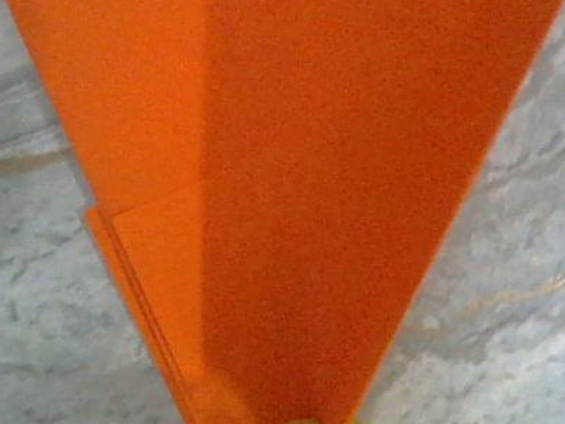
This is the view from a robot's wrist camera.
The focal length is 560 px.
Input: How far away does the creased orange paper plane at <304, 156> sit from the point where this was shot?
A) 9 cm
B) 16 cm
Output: A) 9 cm
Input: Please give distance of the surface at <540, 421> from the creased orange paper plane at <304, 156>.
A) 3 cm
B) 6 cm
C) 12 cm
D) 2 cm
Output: B) 6 cm
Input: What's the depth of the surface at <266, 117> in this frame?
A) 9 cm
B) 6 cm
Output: A) 9 cm
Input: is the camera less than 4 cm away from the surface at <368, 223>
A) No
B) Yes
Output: A) No
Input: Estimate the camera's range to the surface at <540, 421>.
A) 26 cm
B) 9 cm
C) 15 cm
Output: B) 9 cm
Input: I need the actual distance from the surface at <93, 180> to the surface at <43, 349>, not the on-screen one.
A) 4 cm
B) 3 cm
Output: B) 3 cm
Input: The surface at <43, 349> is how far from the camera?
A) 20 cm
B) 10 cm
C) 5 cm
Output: B) 10 cm
